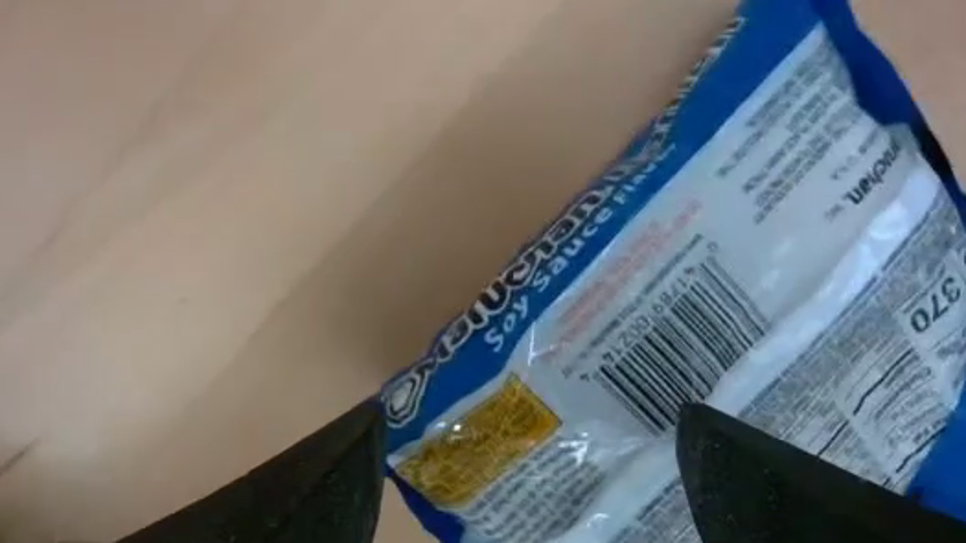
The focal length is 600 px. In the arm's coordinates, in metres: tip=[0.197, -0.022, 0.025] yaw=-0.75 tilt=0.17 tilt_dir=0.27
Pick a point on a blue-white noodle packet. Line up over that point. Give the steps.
Blue-white noodle packet: pixel (709, 352)
Going straight down, the gripper lands at: (527, 420)
Error right in the picture ≈ 0.036 m
Error up in the picture ≈ 0.011 m
Picture right, in the arm's axes = (cos(yaw), sin(yaw)) = (cos(-0.75), sin(-0.75)) = (0.732, -0.682)
Picture up, in the arm's axes = (-sin(yaw), cos(yaw)) = (0.682, 0.732)
Move = error right · picture right + error up · picture up = 0.036 · (0.732, -0.682) + 0.011 · (0.682, 0.732) = (0.034, -0.017) m
New position = tip + move = (0.197, -0.022) + (0.034, -0.017) = (0.231, -0.039) m
Length of the move = √(0.034² + (-0.017)²) = 0.038 m
Already lined up (within 0.02 m)? 0.038 ≥ 0.02, so no
